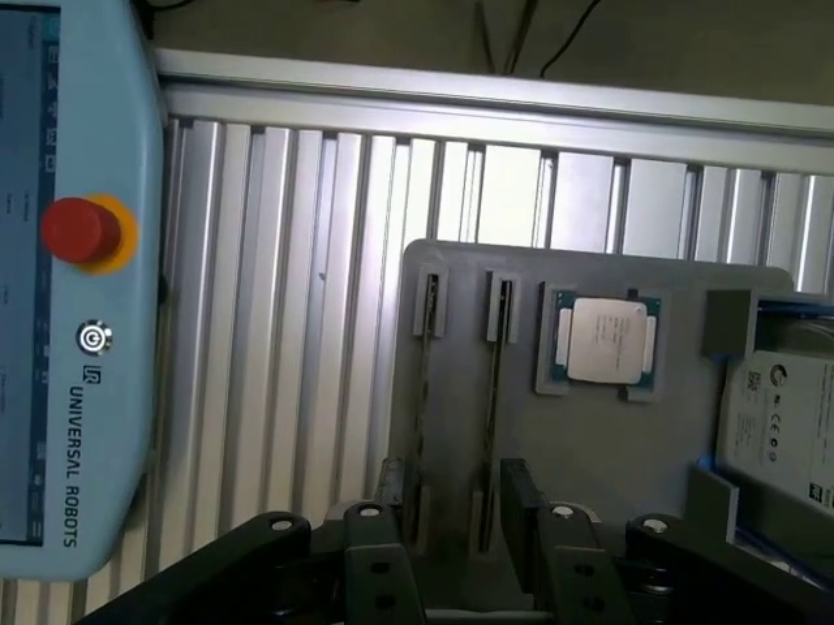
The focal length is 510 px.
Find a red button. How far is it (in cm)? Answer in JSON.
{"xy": [80, 231], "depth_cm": 22.3}
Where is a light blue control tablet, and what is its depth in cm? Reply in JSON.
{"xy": [80, 110], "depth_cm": 24.0}
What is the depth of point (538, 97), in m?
0.28
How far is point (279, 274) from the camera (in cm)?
28.6
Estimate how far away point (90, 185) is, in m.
0.24
